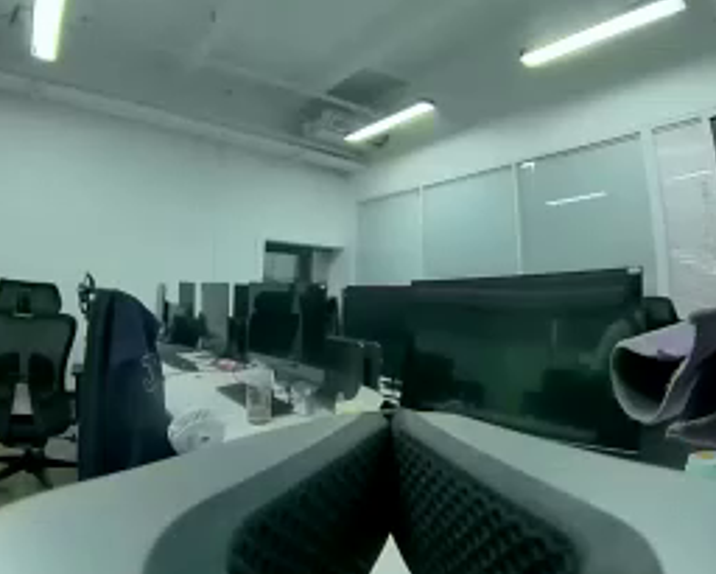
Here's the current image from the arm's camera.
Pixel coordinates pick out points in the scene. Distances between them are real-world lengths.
The distance from the spot at (141,393) to the spot at (141,443) is 0.17 metres.
The spot at (141,443) is at a depth of 1.30 metres.
A straight line from the spot at (99,368) to the spot at (541,102) would be 4.17 metres long.
Looking through the camera, the spot at (507,415) is about 0.95 metres away.
